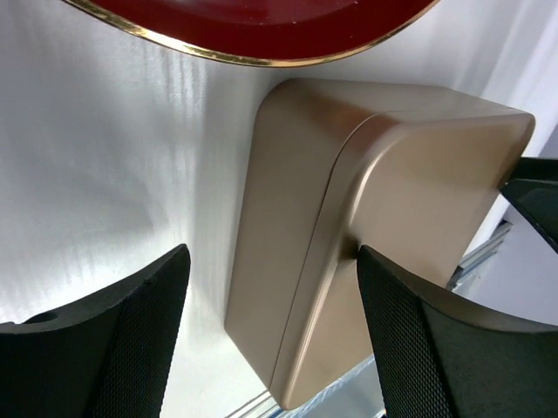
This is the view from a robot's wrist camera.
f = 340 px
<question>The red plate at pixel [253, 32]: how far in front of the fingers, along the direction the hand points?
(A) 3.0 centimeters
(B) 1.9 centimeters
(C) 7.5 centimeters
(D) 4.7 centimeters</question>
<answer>(D) 4.7 centimeters</answer>
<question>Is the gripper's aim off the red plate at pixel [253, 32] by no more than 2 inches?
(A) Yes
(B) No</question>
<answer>(B) No</answer>
